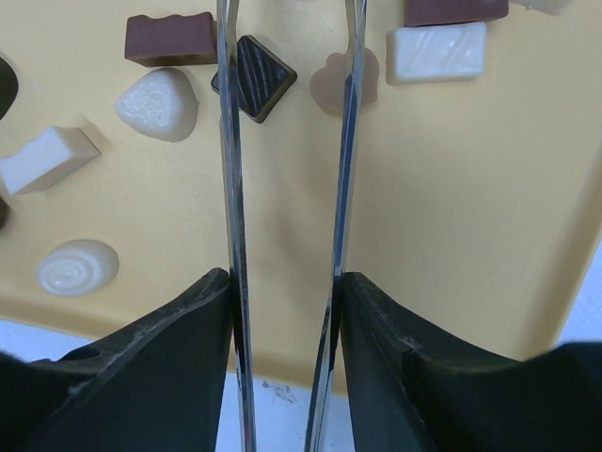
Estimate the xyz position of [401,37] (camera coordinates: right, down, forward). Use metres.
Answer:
(0.037, -0.070, 0.152)

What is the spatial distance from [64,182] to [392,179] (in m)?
0.152

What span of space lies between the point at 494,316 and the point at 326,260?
84 mm

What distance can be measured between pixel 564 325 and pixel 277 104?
0.170 metres

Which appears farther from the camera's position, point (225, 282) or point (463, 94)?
point (463, 94)

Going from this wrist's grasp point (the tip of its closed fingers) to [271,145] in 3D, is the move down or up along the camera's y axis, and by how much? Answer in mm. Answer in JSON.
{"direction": "up", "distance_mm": 53}

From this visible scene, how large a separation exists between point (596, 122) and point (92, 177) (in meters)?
0.221

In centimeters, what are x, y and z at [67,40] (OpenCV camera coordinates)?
(-10.0, -7.9, 17.1)

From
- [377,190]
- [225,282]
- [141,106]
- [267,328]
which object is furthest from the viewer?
[267,328]

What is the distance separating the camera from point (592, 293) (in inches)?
7.53

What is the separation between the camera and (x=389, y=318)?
9.4cm

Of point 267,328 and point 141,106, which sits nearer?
point 141,106

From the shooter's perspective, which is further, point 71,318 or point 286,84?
point 71,318

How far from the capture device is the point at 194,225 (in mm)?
192

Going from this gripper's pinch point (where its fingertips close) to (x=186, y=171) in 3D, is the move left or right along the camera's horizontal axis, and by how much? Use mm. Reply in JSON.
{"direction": "left", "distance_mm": 46}

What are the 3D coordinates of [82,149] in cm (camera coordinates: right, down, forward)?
(-9.4, -3.3, 17.3)

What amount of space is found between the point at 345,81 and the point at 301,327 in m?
0.116

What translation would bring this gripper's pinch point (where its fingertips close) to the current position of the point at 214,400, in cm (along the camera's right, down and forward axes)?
(-1.8, 3.1, -3.6)

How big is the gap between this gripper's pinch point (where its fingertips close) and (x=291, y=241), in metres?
0.043

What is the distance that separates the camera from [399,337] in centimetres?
8.2

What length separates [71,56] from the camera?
0.173m

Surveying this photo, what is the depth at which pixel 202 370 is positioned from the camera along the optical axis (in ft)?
0.322

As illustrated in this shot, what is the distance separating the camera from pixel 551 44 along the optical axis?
162mm

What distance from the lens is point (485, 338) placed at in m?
0.198

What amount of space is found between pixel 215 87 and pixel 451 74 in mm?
94

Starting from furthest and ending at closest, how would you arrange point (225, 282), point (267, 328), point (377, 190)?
point (267, 328), point (377, 190), point (225, 282)

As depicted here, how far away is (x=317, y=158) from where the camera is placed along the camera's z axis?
18.0 cm
